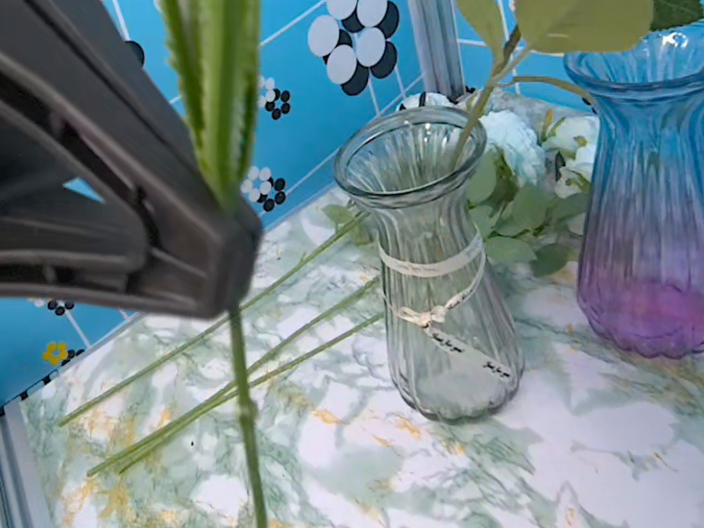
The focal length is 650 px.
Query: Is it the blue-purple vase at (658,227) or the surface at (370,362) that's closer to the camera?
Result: the blue-purple vase at (658,227)
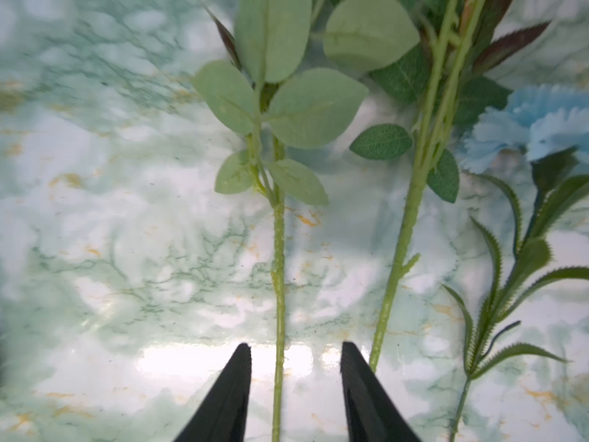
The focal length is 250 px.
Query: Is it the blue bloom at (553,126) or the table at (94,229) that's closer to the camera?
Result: the blue bloom
